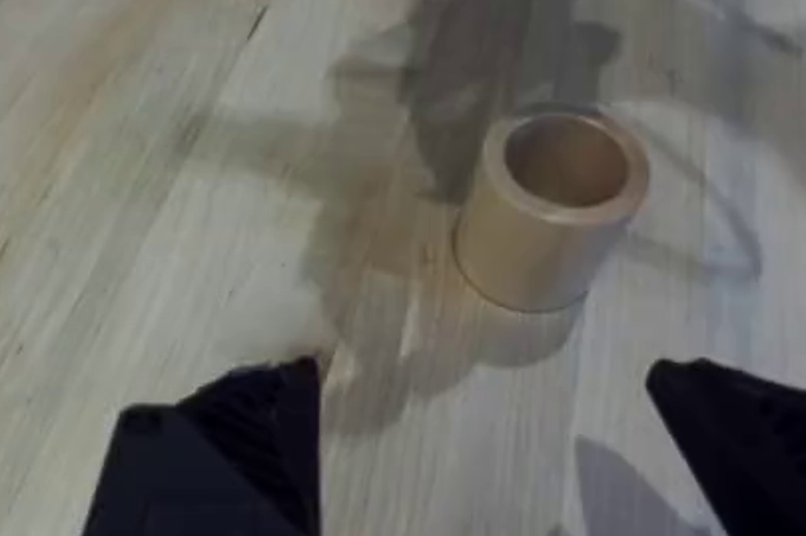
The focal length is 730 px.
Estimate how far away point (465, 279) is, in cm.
29.9
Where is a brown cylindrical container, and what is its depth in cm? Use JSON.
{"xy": [563, 172], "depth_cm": 28.7}
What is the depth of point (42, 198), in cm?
31.8
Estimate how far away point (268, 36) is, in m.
0.374
